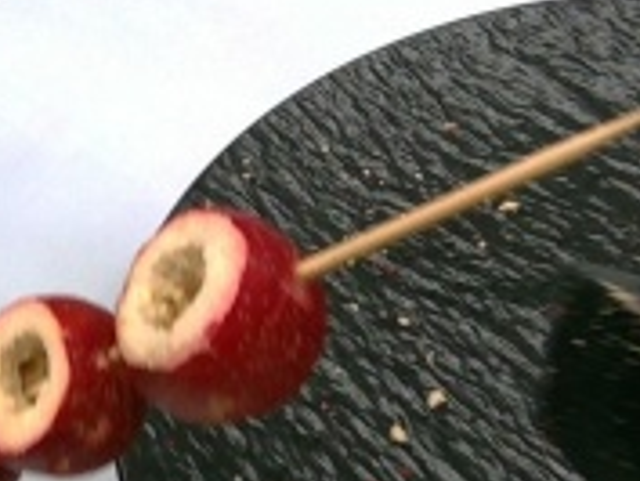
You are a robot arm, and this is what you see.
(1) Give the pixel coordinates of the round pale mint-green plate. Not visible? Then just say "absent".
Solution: absent
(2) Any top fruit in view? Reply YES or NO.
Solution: YES.
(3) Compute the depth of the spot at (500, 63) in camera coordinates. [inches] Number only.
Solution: 9.5
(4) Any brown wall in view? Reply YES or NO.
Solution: NO.
